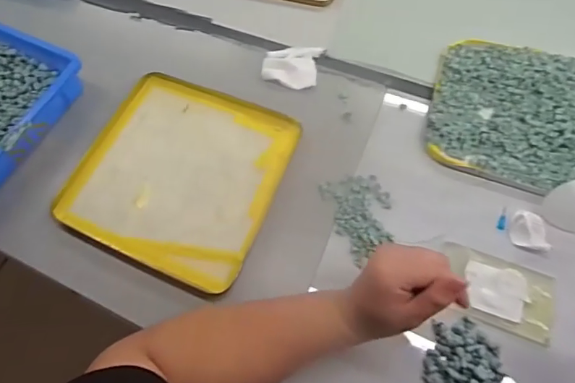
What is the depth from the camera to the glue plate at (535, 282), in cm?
46.4
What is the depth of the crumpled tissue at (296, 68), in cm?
64.4
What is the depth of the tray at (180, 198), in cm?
57.4
